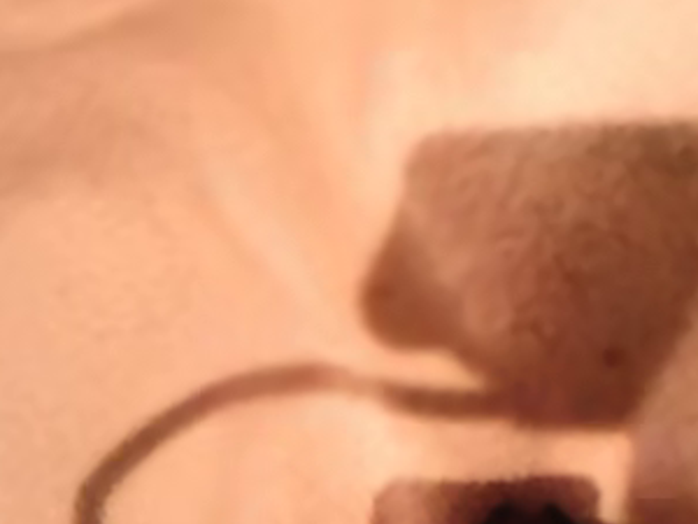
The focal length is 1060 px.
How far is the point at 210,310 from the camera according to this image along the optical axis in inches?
6.06

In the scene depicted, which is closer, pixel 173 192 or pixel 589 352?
pixel 589 352

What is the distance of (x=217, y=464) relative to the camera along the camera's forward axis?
0.490 feet

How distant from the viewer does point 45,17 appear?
6.99 inches

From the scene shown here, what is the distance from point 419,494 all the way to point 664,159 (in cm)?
5.2

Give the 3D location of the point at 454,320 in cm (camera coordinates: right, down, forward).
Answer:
(1.3, 0.7, 13.5)

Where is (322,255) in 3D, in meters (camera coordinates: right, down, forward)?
(-0.004, -0.001, 0.146)

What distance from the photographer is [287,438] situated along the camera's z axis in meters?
0.145

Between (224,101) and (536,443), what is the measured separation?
0.222 feet

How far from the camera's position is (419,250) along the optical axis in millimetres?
139

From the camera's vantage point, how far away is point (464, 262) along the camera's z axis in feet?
0.445

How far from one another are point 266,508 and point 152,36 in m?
0.072

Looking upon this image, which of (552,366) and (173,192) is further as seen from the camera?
(173,192)

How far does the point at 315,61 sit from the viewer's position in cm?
15.2

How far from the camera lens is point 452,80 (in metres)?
0.141

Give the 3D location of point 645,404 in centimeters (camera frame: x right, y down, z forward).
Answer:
(3.5, 1.7, 12.3)

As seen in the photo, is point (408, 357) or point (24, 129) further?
point (24, 129)

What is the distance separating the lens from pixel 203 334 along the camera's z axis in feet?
0.504

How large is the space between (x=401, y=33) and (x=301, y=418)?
54 mm

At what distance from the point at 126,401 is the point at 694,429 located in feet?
0.266

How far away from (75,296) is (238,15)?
0.048 metres
